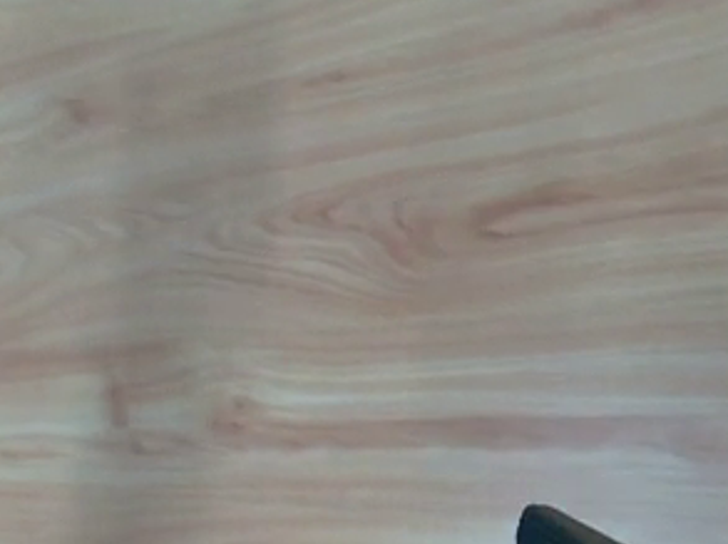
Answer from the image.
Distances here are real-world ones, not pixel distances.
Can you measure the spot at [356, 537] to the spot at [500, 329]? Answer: I get 122 millimeters.
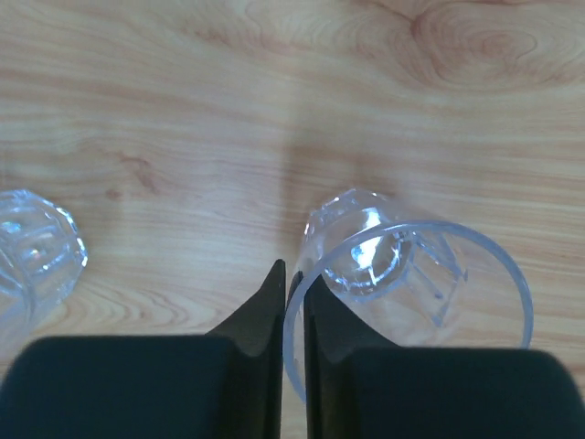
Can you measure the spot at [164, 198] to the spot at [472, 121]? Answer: I get 167 millimeters.
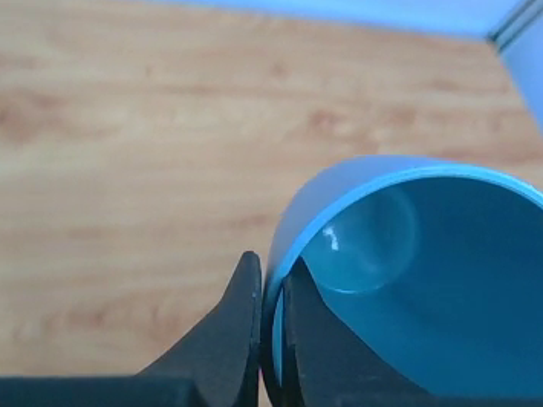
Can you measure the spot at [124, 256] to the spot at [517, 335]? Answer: I get 354 millimeters.
